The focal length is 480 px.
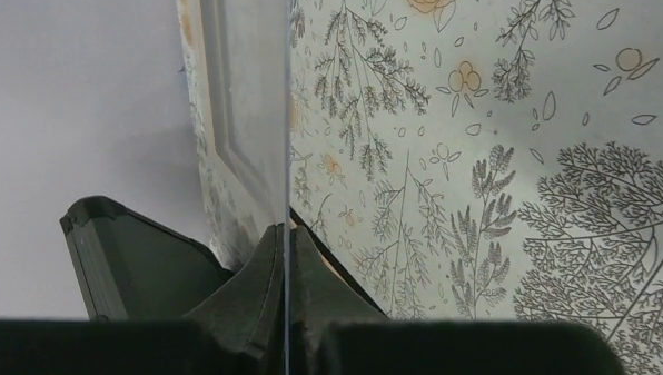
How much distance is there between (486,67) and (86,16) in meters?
0.429

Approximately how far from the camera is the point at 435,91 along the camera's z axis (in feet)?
0.749

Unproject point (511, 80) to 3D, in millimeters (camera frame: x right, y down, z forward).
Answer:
(69, -42, 193)

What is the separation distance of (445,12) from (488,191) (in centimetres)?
8.1

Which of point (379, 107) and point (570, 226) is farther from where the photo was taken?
point (379, 107)

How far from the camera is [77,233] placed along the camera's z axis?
446 mm

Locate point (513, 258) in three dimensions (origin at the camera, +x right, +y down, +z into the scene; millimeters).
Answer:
(81, 32, 223)

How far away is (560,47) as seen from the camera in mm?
172

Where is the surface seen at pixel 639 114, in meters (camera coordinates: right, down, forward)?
(0.096, -0.023, 0.158)

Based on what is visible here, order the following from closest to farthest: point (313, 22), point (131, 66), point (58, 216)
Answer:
1. point (313, 22)
2. point (131, 66)
3. point (58, 216)

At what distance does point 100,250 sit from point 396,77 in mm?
320

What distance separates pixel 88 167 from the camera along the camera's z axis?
0.553 meters

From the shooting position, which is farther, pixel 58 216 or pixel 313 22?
pixel 58 216

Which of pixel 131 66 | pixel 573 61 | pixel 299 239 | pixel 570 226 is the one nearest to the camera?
pixel 299 239

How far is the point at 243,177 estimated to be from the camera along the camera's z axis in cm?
48.7

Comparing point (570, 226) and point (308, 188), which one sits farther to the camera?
point (308, 188)

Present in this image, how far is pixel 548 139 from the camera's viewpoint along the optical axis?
0.188 m

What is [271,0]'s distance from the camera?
1.050 feet

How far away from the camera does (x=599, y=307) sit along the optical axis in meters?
0.195

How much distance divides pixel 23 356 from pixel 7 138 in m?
0.556

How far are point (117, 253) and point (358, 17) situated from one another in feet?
1.011

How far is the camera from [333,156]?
328 millimetres

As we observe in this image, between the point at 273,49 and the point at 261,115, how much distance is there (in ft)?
0.229
